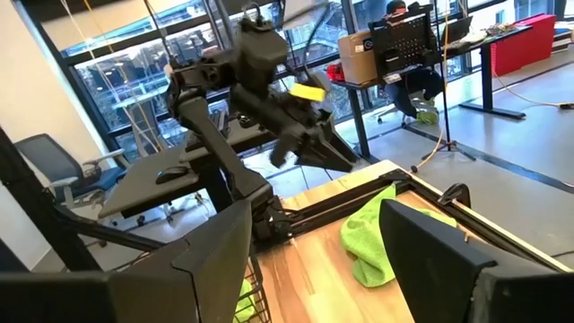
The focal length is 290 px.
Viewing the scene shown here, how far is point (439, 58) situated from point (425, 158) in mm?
798

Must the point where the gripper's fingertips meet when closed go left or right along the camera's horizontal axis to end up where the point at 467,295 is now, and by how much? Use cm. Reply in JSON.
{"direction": "right", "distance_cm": 2.7}

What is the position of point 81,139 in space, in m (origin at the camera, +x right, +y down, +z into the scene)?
(-2.252, -0.233, 3.062)

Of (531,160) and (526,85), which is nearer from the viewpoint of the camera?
(531,160)

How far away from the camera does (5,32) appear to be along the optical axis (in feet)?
8.712

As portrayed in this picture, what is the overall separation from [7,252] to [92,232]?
2.252m

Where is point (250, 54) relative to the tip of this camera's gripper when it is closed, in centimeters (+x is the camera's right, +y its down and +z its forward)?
(-6.3, -15.3, 25.6)

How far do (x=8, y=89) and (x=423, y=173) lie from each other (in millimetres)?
3780

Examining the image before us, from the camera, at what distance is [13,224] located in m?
2.464

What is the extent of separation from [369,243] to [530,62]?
4444 millimetres

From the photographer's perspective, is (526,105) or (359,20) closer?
(526,105)

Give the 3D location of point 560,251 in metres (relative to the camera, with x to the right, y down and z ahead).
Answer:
(1.257, 0.425, 1.355)

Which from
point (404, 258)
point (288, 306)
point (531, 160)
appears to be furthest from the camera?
point (531, 160)

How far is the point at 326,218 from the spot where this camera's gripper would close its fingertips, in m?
0.587

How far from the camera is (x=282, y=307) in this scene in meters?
0.503

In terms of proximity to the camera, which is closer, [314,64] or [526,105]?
[526,105]

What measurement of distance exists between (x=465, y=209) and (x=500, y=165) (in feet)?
6.295

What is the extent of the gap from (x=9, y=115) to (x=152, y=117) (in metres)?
1.296

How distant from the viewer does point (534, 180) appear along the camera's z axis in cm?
184.7

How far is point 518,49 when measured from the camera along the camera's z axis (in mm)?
3529

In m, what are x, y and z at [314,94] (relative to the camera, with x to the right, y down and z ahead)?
(0.030, -0.092, 0.401)

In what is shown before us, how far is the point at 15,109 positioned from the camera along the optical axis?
106.68 inches

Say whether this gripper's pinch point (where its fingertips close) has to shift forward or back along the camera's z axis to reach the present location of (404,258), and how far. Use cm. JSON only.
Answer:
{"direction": "back", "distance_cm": 2.2}

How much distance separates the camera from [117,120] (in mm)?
3320

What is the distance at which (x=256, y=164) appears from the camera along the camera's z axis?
3.360m

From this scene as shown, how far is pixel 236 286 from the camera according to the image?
0.282ft

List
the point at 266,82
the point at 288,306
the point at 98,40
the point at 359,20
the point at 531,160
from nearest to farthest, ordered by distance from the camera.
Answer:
the point at 266,82 < the point at 288,306 < the point at 531,160 < the point at 98,40 < the point at 359,20
